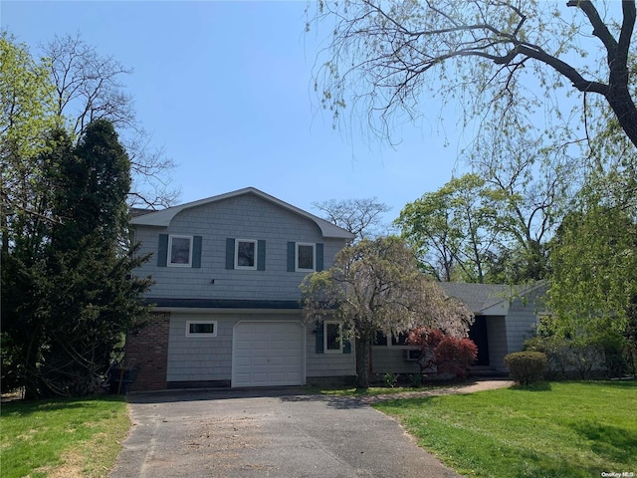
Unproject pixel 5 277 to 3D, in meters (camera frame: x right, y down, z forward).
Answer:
(-7.93, 0.97, 12.52)

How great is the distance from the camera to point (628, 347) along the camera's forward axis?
1991cm

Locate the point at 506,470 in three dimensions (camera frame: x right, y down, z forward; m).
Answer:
(2.50, 3.08, 6.59)

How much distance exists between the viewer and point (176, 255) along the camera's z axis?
17172mm

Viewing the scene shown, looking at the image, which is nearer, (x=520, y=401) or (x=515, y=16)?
(x=515, y=16)

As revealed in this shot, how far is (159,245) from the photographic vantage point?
17.0m

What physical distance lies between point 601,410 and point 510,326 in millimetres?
8947

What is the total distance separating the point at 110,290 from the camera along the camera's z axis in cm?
1334

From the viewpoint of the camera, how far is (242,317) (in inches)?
674

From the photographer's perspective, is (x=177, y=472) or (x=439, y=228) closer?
(x=177, y=472)

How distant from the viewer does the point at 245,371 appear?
17.0 meters

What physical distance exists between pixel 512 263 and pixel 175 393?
22800mm

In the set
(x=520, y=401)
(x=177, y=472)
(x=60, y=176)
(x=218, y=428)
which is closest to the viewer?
(x=177, y=472)

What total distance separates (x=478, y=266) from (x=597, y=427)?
28.1 metres

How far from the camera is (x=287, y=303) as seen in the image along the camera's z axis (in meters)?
17.3

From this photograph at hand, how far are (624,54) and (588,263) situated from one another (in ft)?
11.5

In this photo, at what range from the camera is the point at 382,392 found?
15.0m

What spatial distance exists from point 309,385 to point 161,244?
7.08 meters

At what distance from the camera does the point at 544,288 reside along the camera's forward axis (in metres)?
20.5

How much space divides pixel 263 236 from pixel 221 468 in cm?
1201

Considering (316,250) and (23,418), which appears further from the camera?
(316,250)

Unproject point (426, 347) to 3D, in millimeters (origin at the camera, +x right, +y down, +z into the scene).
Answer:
(3907, 3907, 17891)

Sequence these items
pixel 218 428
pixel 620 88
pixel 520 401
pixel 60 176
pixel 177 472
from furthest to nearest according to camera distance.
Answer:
pixel 60 176, pixel 520 401, pixel 218 428, pixel 620 88, pixel 177 472
